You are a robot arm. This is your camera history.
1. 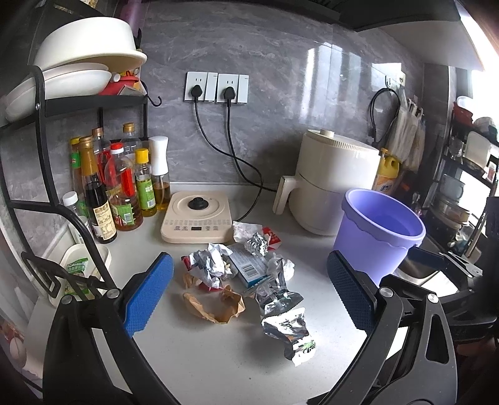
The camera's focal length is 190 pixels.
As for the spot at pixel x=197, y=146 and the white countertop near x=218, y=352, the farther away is the spot at pixel x=197, y=146.
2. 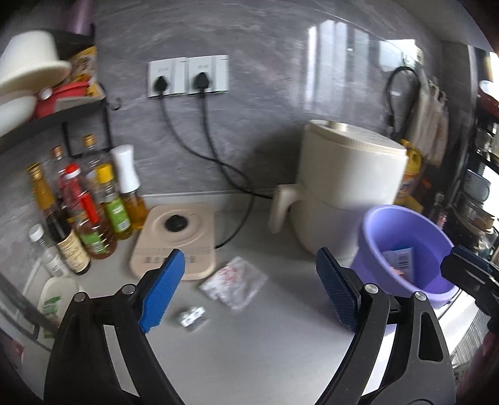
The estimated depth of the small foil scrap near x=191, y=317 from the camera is 24.1 cm.
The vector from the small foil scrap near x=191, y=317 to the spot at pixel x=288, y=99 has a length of 47.6 cm.
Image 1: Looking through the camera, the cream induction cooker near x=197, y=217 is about 46.2 cm away.
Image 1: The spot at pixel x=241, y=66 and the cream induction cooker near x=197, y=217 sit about 43.0 cm from each other.
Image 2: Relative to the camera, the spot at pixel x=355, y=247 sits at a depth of 34.2 cm.
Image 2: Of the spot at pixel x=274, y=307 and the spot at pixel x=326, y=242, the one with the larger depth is the spot at pixel x=326, y=242.
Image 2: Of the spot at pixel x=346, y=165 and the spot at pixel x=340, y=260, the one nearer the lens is the spot at pixel x=346, y=165.
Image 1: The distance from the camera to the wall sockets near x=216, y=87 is 45.7 cm.
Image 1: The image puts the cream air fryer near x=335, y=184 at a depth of 41.1 cm.
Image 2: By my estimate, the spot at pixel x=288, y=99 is 39.5 cm from the camera.
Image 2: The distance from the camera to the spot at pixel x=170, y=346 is 20.7 cm.
